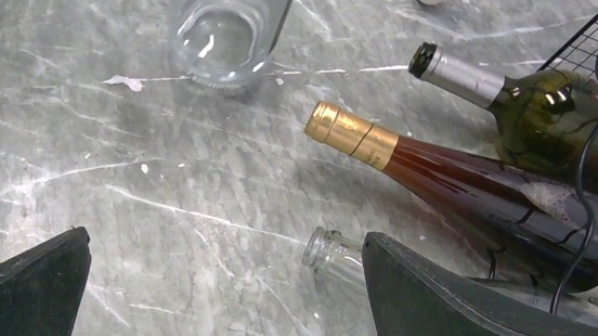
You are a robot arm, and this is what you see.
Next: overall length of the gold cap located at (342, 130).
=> 2.4 inches
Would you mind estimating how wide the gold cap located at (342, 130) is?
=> 1.1 inches
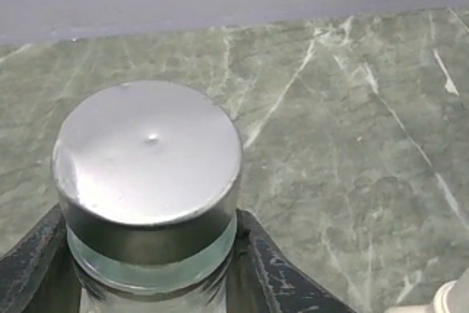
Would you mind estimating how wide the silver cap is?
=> 1.2 inches
